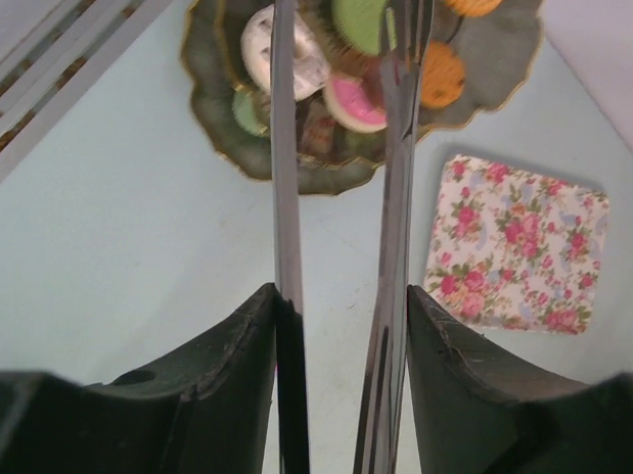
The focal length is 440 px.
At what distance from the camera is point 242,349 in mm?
93

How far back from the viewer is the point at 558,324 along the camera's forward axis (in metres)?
0.618

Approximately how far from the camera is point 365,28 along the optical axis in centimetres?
23.7

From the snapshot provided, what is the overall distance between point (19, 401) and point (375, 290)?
1.657ft

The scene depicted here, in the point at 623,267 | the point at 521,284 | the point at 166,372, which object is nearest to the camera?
the point at 166,372

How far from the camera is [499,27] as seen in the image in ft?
0.887

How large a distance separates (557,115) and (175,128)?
0.505 meters

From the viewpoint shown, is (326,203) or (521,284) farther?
(521,284)

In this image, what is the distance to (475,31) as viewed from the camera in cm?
26.9

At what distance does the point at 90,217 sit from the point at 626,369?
79.5 cm

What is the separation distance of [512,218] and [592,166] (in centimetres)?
17.0

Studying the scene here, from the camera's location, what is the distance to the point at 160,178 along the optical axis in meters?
0.450

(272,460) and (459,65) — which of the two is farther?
(272,460)

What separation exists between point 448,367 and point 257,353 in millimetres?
46

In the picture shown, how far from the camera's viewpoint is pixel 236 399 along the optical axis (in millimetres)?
88

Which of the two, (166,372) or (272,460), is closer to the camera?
(166,372)

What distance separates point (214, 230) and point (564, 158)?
0.494 metres

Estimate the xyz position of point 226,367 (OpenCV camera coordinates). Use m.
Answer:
(-0.016, 0.024, 0.083)

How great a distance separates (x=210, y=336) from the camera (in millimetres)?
101

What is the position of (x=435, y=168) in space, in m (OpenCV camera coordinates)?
(0.149, -0.086, 0.541)

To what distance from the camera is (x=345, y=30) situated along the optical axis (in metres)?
0.237

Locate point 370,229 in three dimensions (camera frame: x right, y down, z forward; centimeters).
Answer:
(6.5, -0.9, 52.1)

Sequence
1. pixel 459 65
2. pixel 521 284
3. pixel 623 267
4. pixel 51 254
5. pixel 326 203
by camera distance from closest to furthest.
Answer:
pixel 459 65 → pixel 51 254 → pixel 326 203 → pixel 521 284 → pixel 623 267
